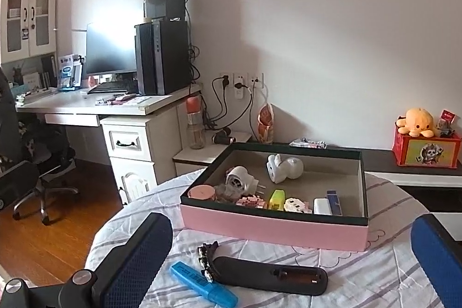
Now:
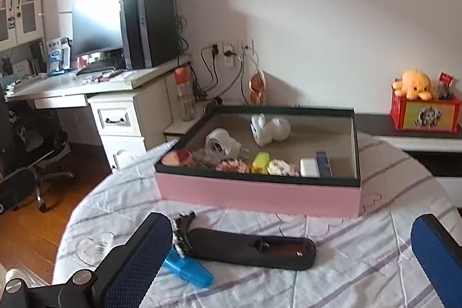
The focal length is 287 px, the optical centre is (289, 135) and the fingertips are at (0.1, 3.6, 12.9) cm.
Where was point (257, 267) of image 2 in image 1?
[277, 292]
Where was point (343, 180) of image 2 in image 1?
[351, 218]
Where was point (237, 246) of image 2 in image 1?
[258, 274]
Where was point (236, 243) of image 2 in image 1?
[257, 271]
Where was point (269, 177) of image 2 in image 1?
[285, 214]
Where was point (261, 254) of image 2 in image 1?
[280, 281]
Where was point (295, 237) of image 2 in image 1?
[309, 267]
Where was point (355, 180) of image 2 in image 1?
[363, 218]
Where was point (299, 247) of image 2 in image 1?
[313, 276]
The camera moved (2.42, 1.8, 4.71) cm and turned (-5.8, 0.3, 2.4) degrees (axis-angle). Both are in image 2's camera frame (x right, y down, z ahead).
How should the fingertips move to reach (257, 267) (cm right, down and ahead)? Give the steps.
Match in image 1: (277, 292)
Lens distortion: too large to triangulate
Depth ≈ 27.9 cm
Right of the camera ≈ -3.4 cm
Down from the camera ≈ 13.9 cm
Offset = (right, down, depth) − fingertips = (-3.4, 13.9, 27.9) − (0.1, 3.6, 12.9) = (-3.5, 10.3, 15.0) cm
Between the fingers? no
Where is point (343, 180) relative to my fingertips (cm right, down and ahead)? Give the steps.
Match in image 1: (351, 218)
Lens distortion: small
With the camera's turn undone = (351, 218) rotated by (5.8, -0.3, -2.4) degrees = (351, 185)
Shift in x = 351 − 343 = 8 px, too small to triangulate
Depth ≈ 32.8 cm
Right of the camera = (x − centre x) × depth / focal length = (343 − 289) × 32.8 / 287 = 6.2 cm
Down from the camera = (y − centre y) × depth / focal length = (180 − 135) × 32.8 / 287 = 5.1 cm
Offset = (right, down, depth) − fingertips = (6.2, 5.1, 32.8) − (0.1, 3.6, 12.9) = (6.1, 1.5, 19.9) cm
Between the fingers? no
